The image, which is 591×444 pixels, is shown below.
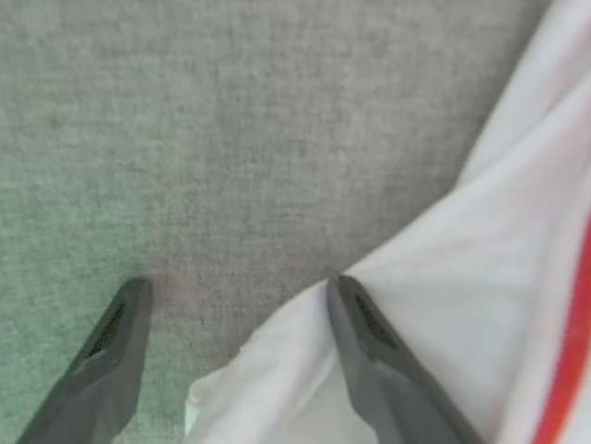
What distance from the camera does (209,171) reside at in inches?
3.31

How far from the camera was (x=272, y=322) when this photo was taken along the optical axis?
0.097 meters

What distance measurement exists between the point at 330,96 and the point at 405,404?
54 mm

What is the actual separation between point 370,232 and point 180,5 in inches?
2.24

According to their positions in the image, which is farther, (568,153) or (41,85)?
(568,153)

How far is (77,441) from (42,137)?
50mm

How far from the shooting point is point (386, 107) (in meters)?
0.089

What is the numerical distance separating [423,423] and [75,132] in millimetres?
73

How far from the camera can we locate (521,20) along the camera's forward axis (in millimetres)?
91

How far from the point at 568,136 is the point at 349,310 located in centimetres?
5.5

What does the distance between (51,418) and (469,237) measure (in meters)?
0.085

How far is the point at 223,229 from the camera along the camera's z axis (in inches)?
3.49

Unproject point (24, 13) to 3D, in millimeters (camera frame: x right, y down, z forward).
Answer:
(-44, -34, 68)

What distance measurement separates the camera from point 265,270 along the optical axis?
0.309 ft

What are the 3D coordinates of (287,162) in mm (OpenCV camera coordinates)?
(-2, -11, 87)

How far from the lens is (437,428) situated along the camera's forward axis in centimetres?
6.7

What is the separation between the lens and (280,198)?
0.090 m

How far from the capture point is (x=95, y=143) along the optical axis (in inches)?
3.04

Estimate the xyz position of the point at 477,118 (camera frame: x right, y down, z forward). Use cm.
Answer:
(3.6, -2.1, 9.5)
